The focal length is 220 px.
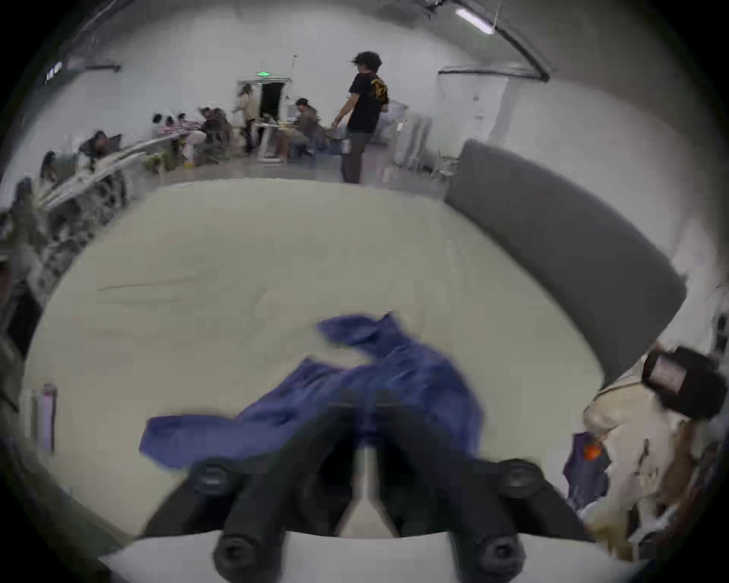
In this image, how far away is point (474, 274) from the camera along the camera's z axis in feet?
2.237

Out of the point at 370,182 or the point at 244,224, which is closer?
the point at 244,224

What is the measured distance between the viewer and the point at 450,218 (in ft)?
3.664

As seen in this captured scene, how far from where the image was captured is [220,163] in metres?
3.260

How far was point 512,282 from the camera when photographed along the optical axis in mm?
707

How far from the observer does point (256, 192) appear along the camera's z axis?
0.895 m

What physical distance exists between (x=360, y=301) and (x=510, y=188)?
3.353 feet

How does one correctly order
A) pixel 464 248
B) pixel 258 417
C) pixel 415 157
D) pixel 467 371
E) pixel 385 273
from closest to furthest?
pixel 258 417 → pixel 467 371 → pixel 385 273 → pixel 464 248 → pixel 415 157

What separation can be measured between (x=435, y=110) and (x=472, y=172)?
6.760m

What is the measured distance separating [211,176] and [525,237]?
4145 millimetres

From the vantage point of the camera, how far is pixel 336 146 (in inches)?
192.72

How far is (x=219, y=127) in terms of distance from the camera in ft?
8.463

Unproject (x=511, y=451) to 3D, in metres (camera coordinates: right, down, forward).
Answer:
(0.269, 0.292, 0.264)

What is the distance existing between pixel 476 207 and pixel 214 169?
4421mm

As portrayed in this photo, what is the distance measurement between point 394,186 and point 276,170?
2.075 metres

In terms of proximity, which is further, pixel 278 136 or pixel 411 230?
pixel 278 136

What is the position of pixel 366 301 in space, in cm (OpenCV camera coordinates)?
(0.4, 2.2, 48.6)

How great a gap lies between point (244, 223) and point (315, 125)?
3.573 metres

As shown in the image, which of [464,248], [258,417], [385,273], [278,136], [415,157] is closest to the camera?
[258,417]

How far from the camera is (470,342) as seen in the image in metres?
0.450

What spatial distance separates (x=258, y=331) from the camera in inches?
14.59

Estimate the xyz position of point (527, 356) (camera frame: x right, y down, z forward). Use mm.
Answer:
(421, 168, 442)
